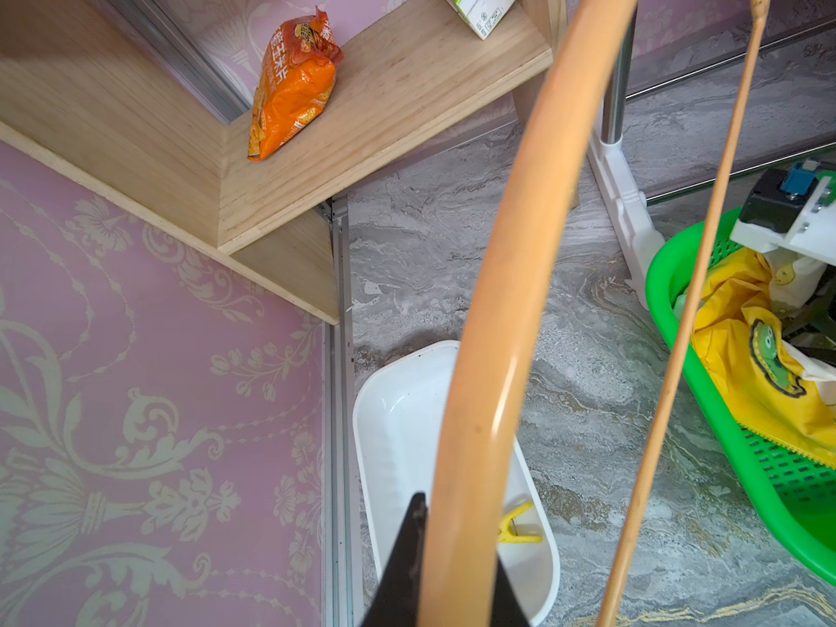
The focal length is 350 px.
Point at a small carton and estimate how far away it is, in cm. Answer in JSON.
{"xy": [476, 20], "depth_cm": 31.2}
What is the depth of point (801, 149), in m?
0.406
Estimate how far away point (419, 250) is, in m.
0.536
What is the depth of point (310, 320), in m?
0.575
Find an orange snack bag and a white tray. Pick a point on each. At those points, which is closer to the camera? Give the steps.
Orange snack bag: pixel (302, 57), depth ≈ 33.5 cm
White tray: pixel (403, 395), depth ≈ 44.7 cm
Comparison: 33.5 < 44.7
Closer: orange snack bag
